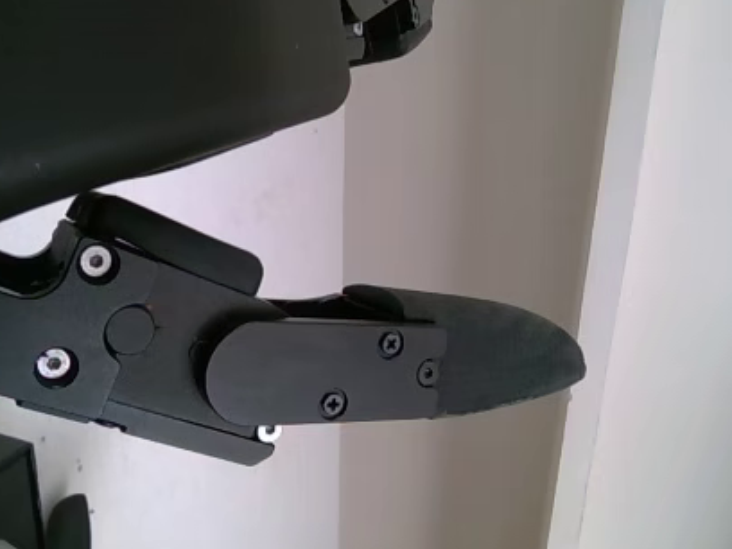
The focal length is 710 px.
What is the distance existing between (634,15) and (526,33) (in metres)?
0.066

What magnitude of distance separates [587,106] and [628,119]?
0.101 feet

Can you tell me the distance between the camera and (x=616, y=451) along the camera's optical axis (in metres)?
0.597

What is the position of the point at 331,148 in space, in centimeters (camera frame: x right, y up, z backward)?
(-2.6, 9.0, -50.1)

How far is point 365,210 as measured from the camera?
533mm

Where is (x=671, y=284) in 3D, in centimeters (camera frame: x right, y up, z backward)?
(22.0, -0.7, -53.7)

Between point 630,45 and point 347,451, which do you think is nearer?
point 630,45

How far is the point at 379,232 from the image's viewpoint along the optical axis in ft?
1.763

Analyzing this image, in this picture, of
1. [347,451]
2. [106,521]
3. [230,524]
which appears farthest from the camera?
[347,451]

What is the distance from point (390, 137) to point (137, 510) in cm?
30.5

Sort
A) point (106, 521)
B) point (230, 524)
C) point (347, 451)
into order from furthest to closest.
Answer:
point (347, 451) → point (230, 524) → point (106, 521)

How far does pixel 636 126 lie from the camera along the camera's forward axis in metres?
0.458

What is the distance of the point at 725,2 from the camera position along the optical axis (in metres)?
0.461

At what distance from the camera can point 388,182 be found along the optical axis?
52.2 cm

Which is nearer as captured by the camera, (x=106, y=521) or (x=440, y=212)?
(x=106, y=521)

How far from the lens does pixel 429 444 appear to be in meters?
0.603

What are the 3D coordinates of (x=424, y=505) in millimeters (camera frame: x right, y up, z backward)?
(49, -201, -627)

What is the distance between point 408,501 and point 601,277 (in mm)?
267

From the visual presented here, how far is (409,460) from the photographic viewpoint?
0.612 m

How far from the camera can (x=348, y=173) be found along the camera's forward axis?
52.6 cm

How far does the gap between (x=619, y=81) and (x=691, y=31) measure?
67mm

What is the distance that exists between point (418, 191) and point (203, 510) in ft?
0.873
